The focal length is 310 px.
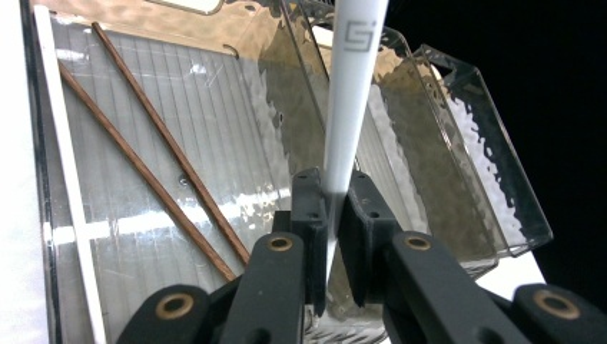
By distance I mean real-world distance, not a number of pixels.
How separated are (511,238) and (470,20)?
1.010 m

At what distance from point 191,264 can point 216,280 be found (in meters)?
0.020

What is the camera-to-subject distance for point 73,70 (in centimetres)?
20.3

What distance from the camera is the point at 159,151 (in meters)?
0.216

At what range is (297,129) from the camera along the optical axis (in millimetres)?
238

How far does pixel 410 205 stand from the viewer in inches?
14.28

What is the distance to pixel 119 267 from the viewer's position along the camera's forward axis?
0.178 metres

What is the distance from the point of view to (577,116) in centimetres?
85.5

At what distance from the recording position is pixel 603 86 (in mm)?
821

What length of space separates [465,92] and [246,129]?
38.1 centimetres

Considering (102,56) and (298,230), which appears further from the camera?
(102,56)

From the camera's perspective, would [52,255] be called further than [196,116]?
No

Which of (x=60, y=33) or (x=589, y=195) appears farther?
(x=589, y=195)

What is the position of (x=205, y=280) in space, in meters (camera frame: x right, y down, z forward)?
(-0.064, 0.071, 0.203)

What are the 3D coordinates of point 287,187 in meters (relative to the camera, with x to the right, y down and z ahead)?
(-0.013, 0.012, 0.254)

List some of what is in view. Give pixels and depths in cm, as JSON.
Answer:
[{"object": "white chopstick", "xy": [350, 92], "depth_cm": 6.6}]

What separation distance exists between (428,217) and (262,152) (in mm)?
206

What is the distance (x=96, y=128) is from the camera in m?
0.198
